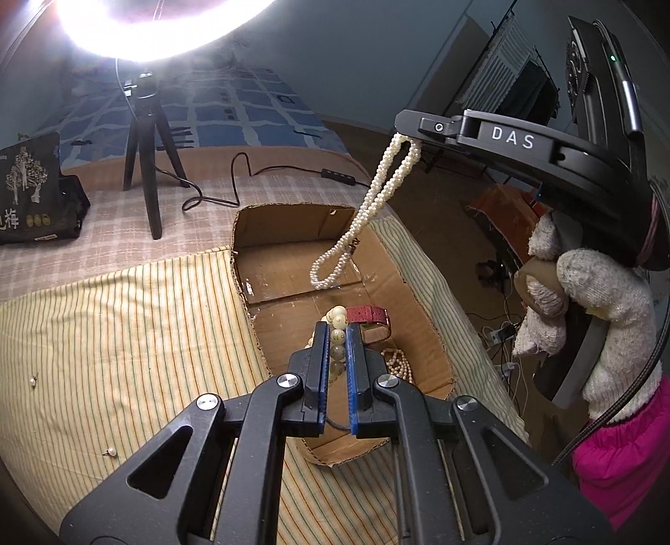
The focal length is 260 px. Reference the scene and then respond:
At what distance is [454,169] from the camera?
2036 millimetres

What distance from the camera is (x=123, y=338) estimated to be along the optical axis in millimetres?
184

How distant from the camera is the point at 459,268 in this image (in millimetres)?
1103

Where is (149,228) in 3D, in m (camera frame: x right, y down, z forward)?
(-0.245, -0.048, 0.275)

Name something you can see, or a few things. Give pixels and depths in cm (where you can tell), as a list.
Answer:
- chunky bead bracelet [338,323]
- red watch strap [369,315]: 24.3 cm
- twisted pearl necklace [364,214]
- cardboard box [293,235]: 33.0 cm

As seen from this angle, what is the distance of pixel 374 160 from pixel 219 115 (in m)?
1.105

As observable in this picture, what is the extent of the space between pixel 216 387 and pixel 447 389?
0.226 meters

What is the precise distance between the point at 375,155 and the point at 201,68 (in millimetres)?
1165

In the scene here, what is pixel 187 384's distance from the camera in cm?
19.1

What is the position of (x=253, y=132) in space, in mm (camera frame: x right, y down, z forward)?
(-198, -316, 542)

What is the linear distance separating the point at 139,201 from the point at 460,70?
240.3 cm

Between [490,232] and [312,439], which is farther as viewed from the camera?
[490,232]

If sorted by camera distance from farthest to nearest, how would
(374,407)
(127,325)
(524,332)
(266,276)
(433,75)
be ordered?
(433,75)
(266,276)
(127,325)
(524,332)
(374,407)

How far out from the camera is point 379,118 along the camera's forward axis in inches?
70.94

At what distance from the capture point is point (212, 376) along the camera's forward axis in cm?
20.6

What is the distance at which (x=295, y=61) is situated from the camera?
1.188 metres

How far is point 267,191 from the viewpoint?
1.300 feet

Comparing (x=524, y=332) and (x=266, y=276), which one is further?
(x=266, y=276)
